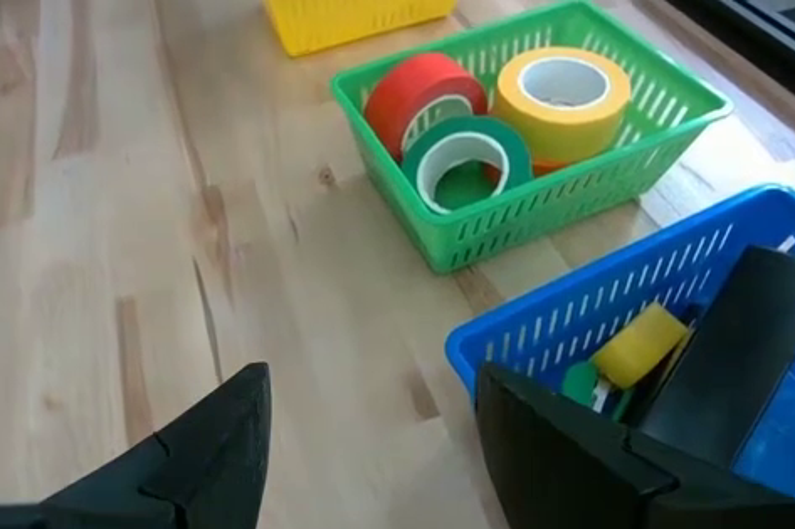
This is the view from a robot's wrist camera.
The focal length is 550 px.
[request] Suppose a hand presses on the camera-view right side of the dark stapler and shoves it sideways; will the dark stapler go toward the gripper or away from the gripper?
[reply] Toward the gripper.
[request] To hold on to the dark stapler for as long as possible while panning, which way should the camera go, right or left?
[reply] Right.
